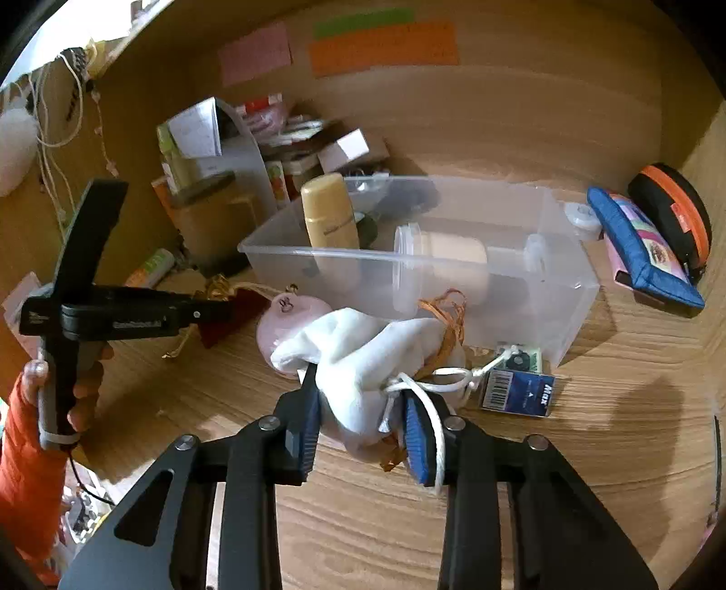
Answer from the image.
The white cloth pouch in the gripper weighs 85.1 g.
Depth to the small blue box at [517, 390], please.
Roughly 5.7 inches from the viewpoint.

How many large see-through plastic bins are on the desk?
There is one large see-through plastic bin on the desk.

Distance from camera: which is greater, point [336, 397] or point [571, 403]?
Point [571, 403] is more distant.

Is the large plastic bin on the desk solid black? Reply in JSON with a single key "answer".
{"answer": "no"}

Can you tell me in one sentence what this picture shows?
A black gripper holds a white cloth pouch over a cluttered wooden desk with a clear plastic bin, while a hand at the left holds another black device.

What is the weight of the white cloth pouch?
The white cloth pouch weighs 85.1 g.

